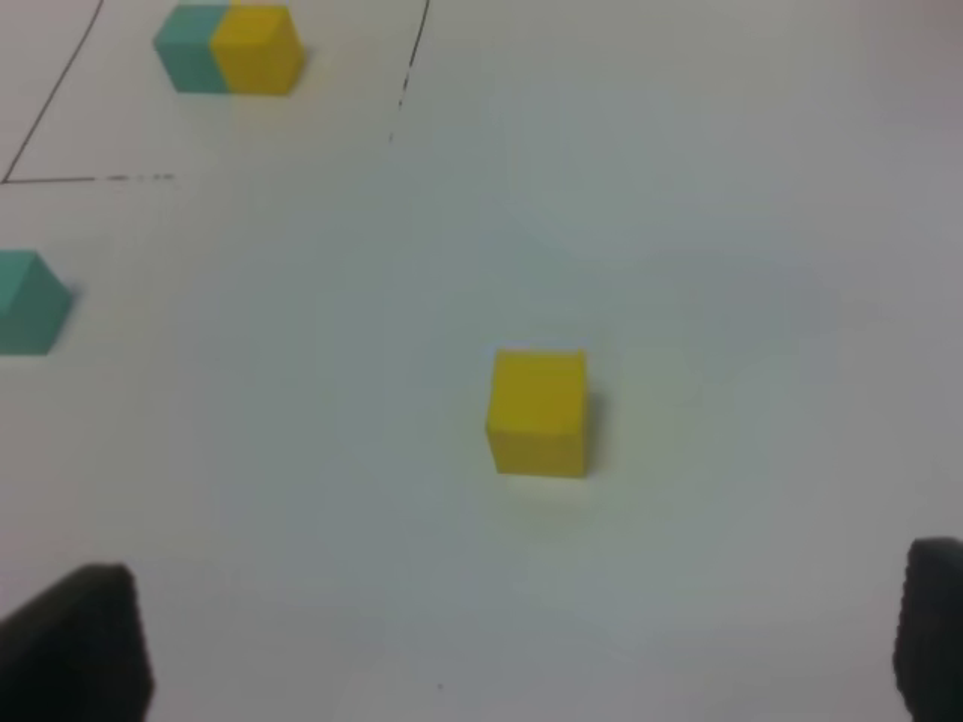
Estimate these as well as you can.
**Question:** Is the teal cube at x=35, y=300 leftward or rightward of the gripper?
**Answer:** Left, as far as I can tell.

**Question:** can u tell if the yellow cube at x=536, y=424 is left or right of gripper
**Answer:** Pretty sure it's right.

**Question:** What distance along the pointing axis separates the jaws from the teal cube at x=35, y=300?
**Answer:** Approximately 35.4 cm.

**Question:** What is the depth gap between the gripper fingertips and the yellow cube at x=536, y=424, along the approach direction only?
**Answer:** I'd say 23.6 cm.

